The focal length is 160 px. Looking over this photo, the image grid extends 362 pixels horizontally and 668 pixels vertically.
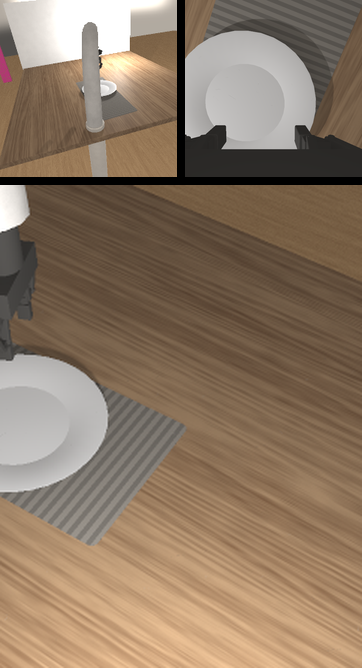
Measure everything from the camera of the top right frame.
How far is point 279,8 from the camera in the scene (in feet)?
0.817

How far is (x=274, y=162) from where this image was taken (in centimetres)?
6.1

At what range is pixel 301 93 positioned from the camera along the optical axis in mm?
255

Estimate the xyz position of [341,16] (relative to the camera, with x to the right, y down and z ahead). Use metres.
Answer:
(0.110, -0.116, 0.251)

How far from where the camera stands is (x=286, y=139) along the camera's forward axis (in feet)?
0.874

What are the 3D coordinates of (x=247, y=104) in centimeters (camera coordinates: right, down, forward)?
(-4.4, 2.8, 26.6)

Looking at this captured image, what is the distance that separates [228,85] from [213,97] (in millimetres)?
33

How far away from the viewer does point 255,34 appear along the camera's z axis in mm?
239

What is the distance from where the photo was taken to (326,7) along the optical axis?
0.250 metres

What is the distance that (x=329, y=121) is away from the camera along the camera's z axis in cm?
27.5

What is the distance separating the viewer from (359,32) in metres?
0.255

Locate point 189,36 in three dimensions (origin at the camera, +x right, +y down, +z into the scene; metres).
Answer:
(-0.138, -0.086, 0.255)

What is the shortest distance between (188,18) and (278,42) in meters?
0.153

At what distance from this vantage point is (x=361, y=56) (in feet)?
0.855
